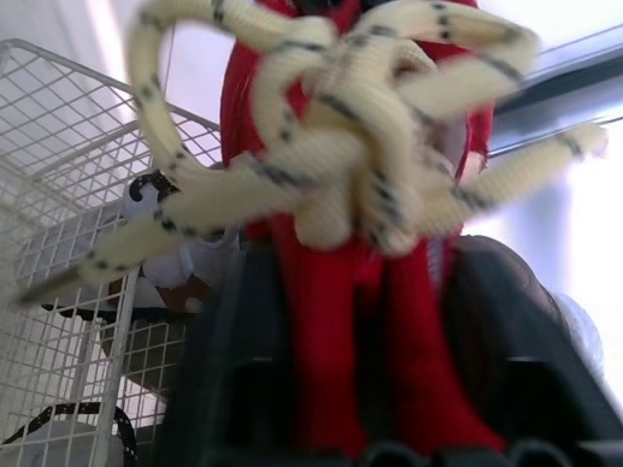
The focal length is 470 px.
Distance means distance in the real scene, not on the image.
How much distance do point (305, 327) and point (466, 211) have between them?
0.088 feet

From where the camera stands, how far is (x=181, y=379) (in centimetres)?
6.0

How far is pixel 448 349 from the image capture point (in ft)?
0.226

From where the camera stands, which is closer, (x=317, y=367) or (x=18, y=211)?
(x=317, y=367)

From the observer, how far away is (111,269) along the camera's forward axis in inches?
2.96

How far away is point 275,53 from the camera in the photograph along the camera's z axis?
6.7 centimetres

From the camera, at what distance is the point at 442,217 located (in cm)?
6.3

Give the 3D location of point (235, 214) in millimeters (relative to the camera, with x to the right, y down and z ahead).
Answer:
(-11, -3, 66)

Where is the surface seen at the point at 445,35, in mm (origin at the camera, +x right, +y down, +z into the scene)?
(20, -30, 71)

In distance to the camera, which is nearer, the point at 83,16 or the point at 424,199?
the point at 424,199

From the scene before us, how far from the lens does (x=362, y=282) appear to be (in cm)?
6.9

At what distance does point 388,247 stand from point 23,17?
1.283 feet

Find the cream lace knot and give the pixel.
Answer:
(347,164)

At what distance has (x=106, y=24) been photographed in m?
0.426

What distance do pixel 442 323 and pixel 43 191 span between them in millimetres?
319

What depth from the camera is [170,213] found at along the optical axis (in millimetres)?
70

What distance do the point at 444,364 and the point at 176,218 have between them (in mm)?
44
